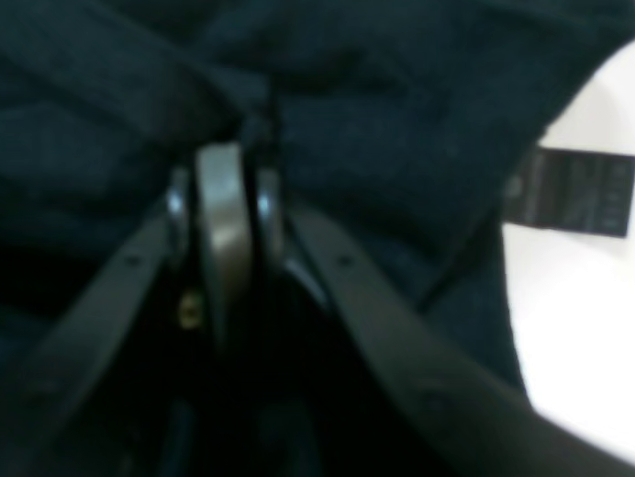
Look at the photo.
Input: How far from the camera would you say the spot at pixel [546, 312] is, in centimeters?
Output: In camera coordinates, the spot at pixel [546, 312] has a depth of 14.4 centimeters.
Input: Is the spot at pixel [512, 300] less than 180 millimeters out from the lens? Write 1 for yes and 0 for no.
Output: 1
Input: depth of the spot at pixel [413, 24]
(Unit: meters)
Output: Along the camera's viewing axis, the spot at pixel [413, 24] is 0.123 meters out.
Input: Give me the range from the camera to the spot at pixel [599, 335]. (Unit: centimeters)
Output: The spot at pixel [599, 335] lies at roughly 14.6 centimeters from the camera.
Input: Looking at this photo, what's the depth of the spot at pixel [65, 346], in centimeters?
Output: From the viewpoint of this photo, the spot at pixel [65, 346] is 6.2 centimeters away.
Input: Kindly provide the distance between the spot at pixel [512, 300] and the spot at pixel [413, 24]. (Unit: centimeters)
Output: A straight line from the spot at pixel [512, 300] to the spot at pixel [413, 24] would be 7.5 centimeters long.
